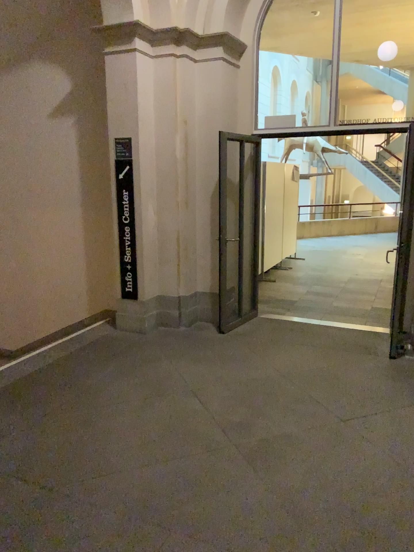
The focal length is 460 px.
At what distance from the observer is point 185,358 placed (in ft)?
14.2

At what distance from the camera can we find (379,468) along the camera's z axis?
2.69 metres

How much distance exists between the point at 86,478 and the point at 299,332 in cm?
297

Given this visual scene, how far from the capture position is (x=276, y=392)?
3.64m

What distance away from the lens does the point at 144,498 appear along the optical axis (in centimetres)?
244

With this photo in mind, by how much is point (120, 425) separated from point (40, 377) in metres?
1.13

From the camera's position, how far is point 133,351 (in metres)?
4.51

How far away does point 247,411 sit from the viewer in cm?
335

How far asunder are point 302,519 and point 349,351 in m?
2.38

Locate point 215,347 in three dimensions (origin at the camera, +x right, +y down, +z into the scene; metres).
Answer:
(0.08, 0.73, 4.61)

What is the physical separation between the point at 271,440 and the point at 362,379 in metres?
1.25

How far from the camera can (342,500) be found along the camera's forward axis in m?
2.43

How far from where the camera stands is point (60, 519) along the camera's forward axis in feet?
7.54

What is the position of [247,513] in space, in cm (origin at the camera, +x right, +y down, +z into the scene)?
(20, 121, 233)

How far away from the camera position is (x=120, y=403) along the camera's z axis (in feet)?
11.4

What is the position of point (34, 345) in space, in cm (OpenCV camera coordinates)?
(-176, 72, 468)

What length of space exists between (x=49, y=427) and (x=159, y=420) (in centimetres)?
75
